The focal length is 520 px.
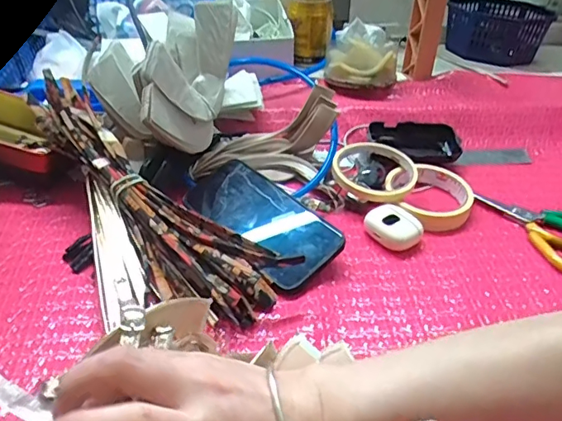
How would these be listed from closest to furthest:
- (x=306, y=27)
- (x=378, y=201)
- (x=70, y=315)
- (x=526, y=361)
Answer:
(x=526, y=361) → (x=70, y=315) → (x=378, y=201) → (x=306, y=27)

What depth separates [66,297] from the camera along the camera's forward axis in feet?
1.40

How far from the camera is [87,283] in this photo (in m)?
0.44

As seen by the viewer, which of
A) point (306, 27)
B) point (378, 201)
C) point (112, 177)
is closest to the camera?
point (112, 177)

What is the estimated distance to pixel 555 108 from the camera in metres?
0.67

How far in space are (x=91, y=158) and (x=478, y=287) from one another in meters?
0.37

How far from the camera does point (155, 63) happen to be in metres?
0.47

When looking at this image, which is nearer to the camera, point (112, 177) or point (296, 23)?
point (112, 177)

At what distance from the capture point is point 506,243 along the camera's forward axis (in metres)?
0.51

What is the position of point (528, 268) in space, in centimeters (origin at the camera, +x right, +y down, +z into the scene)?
(22.8, 5.4, 47.6)

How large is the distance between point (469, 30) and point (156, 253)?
24.89 inches

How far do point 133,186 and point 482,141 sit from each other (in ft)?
1.44

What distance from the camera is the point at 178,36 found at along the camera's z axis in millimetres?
526

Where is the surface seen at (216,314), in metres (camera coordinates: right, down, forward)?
(-0.050, 0.082, 0.405)

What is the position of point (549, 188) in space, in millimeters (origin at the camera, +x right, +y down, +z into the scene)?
(304, -25, 585)

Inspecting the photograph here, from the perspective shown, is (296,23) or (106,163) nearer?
(106,163)

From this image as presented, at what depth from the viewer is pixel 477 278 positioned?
1.530 ft

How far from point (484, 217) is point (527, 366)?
312 millimetres

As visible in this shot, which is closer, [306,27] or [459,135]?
[459,135]

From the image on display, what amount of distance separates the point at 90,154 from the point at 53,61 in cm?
37.8

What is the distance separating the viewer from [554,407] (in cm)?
24.3

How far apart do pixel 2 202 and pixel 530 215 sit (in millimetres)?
537

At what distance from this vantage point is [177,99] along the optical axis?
499 mm
